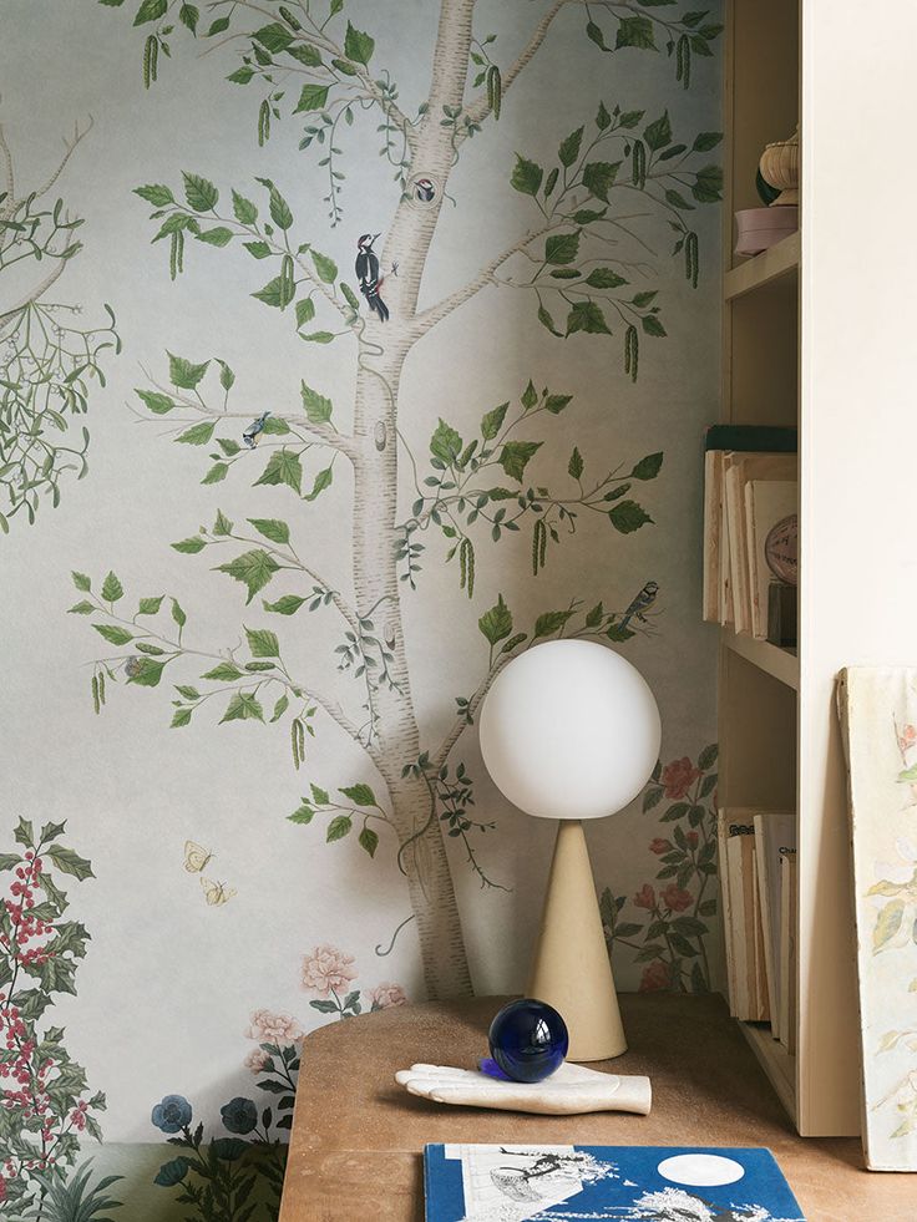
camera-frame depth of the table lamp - 1.97 m
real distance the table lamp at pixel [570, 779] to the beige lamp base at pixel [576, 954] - 0.20 m
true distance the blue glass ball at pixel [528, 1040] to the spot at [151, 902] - 0.55 m
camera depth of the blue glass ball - 1.90 m
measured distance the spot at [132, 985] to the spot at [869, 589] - 0.99 m
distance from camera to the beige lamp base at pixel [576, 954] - 2.03 m
